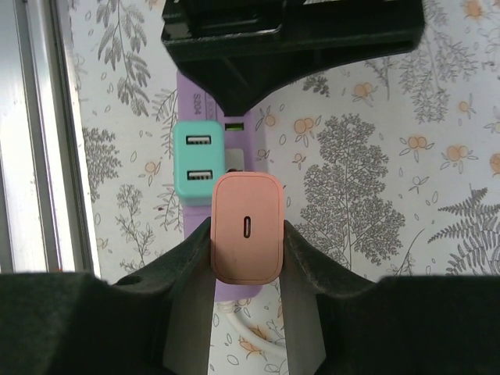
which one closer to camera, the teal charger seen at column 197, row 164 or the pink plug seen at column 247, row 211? pink plug
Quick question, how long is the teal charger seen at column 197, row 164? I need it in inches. 1.7
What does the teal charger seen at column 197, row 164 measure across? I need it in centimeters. 2.5
